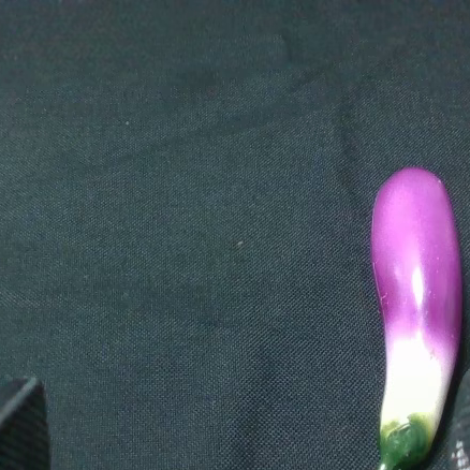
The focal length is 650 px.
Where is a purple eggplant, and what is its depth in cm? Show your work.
Position in the image: (416, 249)
Opposite edges: (415, 465), (417, 169)
Span in pixels = √((417 - 415)² + (465 - 169)²) = 296 px
Physical span ≈ 17.8 cm
Depth = focal length × physical span / span in pixels = 650 × 17.8 / 296 = 39.1 cm
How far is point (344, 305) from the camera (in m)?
0.396
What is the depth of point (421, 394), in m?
0.340
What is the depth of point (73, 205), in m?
0.441
